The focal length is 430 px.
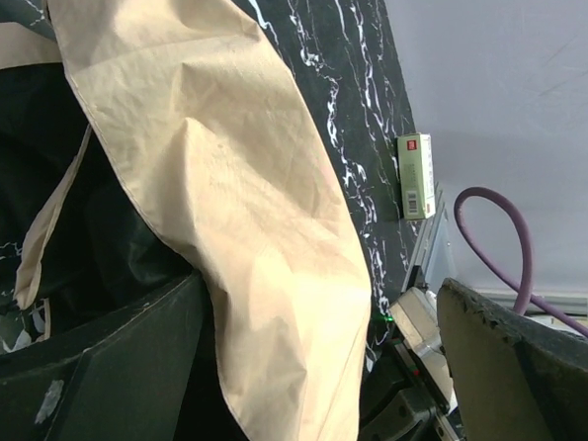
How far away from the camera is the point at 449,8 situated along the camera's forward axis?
1.761 ft

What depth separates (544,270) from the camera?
30.93 inches

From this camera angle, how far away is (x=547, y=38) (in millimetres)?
515

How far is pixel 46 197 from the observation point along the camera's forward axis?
0.174 m

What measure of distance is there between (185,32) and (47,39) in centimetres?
8.2

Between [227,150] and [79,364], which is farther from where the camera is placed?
[227,150]

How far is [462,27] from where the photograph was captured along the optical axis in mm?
545

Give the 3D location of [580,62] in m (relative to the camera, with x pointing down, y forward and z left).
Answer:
(-0.201, 0.519, -0.365)

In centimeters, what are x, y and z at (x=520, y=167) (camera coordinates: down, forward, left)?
(-8.4, 65.3, -35.9)

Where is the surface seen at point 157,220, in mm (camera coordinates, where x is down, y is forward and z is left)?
(0, 131, 41)

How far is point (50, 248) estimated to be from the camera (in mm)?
158

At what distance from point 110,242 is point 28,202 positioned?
0.050 m

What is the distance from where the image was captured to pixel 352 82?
44.8 cm

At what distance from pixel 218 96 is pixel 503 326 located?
0.348 ft

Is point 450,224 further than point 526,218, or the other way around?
point 450,224

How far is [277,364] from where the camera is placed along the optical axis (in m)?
0.155

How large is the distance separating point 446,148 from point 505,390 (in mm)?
645

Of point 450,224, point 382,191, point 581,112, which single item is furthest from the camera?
point 450,224

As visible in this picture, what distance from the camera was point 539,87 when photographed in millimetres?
558

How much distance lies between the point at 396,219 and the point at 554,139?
27.5cm

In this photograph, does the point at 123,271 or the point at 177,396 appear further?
the point at 123,271

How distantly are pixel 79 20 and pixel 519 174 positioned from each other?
68.4 centimetres

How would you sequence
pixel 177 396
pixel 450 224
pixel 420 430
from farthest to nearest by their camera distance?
pixel 450 224 > pixel 420 430 > pixel 177 396
